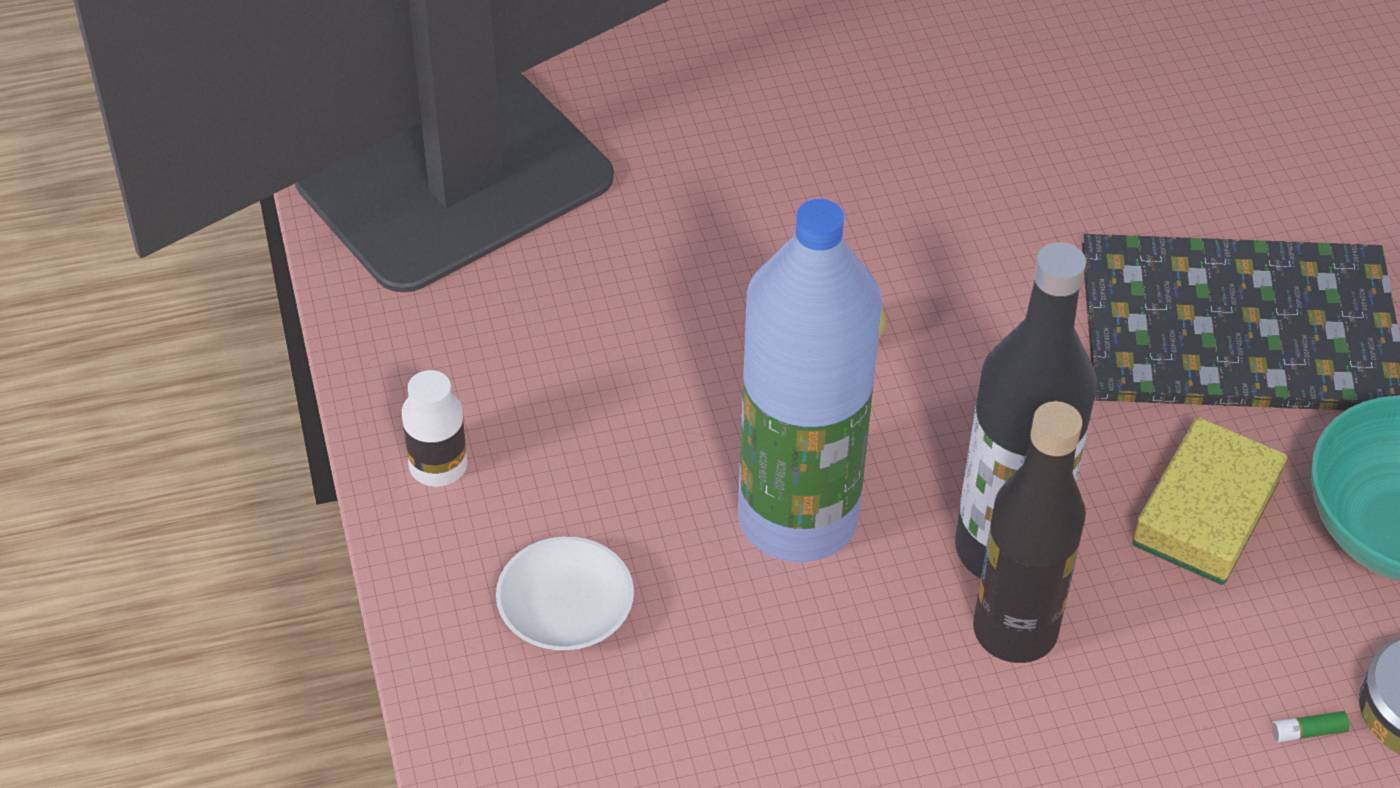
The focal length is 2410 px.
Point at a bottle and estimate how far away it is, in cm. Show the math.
Pixel: (807, 391)
Edges: (743, 377), (873, 382)
Span in pixels = √((873 − 743)² + (382 − 377)²) = 130 px
Physical span ≈ 8.6 cm
Distance from the camera = focal length × physical span ÷ span in pixels = 2410 × 8.6 ÷ 130 = 159.4 cm
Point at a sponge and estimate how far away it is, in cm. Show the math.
Pixel: (1209, 500)
Edges: (1163, 475), (1256, 524)
Span in pixels = √((1256 − 1163)² + (524 − 475)²) = 105 px
Physical span ≈ 7.4 cm
Distance from the camera = focal length × physical span ÷ span in pixels = 2410 × 7.4 ÷ 105 = 169.8 cm
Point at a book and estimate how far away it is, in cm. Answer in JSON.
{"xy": [1240, 322], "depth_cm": 185.1}
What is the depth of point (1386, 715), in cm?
160.5
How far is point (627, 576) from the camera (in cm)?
168.5
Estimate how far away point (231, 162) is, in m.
1.773
